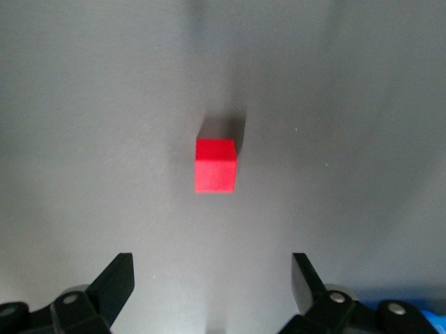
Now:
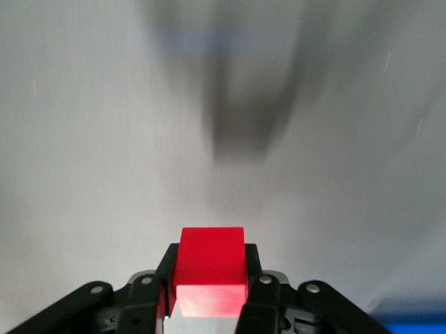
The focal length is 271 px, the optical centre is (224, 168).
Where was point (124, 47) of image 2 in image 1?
[135, 127]
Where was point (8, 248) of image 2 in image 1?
[45, 254]
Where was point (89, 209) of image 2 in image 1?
[107, 223]
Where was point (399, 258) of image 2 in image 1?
[335, 255]
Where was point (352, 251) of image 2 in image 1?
[298, 250]
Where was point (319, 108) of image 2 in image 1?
[256, 157]
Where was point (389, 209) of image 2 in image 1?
[317, 219]
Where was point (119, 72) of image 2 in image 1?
[131, 140]
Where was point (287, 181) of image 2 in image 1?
[243, 201]
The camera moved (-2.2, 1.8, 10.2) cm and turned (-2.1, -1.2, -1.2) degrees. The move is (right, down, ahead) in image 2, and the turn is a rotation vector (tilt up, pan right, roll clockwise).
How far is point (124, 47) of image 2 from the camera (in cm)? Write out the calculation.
Same point in image 1: (135, 127)
Lens distortion: small
With the camera's turn undone = (135, 127) rotated by (2.1, 1.2, 1.2) degrees = (142, 115)
Parallax in y = 115 - 47 = 68 px
Pixels from centre = 115 - 168 = -53 px
Depth = (focal length * move down - pixels from centre * move ahead) / parallax = (271 * 1.8 - (-53) * 10.2) / 68 = (487.8 - (-540.6)) / 68 = 1028.4 / 68 = 15.1 cm
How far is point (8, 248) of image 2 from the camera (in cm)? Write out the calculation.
Same point in image 1: (45, 254)
Lens distortion: small
With the camera's turn undone = (45, 254) rotated by (2.1, 1.2, 1.2) degrees = (53, 239)
Parallax in x = 53 - 8 = 45 px
Pixels from centre = 53 - 224 = -171 px
Depth = (focal length * move right - pixels from centre * move ahead) / parallax = (271 * (-2.2) - (-171) * 10.2) / 45 = (-596.2 - (-1744.2)) / 45 = 1148 / 45 = 25.5 cm
